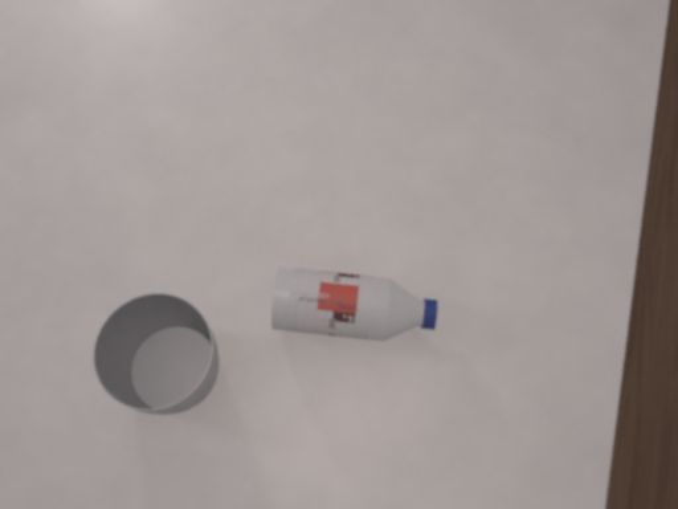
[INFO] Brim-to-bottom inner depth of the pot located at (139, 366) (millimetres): 87
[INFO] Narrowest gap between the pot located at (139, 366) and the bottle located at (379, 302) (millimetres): 56
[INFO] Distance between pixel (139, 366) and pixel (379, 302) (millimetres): 252
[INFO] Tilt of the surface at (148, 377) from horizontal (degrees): 0
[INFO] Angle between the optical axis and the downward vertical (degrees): 20
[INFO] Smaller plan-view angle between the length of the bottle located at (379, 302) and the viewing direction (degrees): 84
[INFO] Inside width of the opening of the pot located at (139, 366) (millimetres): 104
